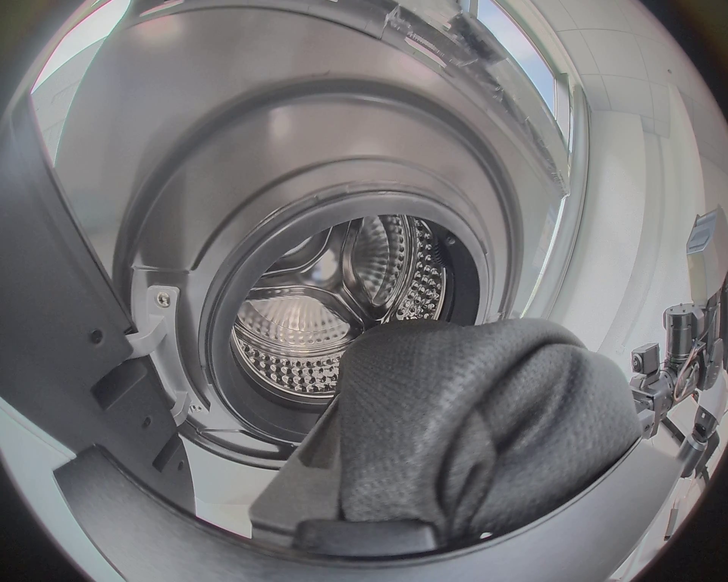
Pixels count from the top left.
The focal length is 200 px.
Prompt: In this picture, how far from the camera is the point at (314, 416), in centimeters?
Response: 25.6 centimeters

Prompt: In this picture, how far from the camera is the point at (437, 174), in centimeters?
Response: 13.8 centimeters

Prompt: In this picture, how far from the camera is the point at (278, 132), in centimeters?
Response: 8.6 centimeters

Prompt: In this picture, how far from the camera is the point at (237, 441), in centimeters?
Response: 17.1 centimeters

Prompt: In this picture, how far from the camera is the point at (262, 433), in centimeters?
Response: 17.7 centimeters

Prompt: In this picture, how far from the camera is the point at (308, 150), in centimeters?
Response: 9.8 centimeters

